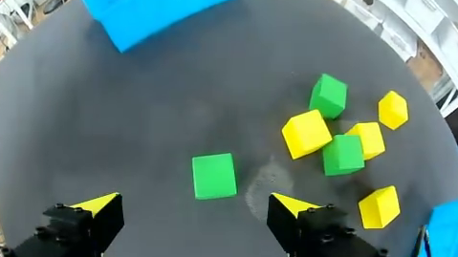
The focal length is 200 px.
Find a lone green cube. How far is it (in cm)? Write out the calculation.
Pixel: (213, 176)
Endpoints: (211, 155), (216, 198)
Apparent span = sqrt((216 - 211)**2 + (198 - 155)**2) = 43 px
Physical span ~ 2.9 cm
Depth = focal length * physical span / apparent span = 200 * 2.9 / 43 = 13.5 cm
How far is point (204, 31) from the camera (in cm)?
23.6
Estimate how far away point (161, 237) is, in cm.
14.7
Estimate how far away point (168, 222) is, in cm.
15.2
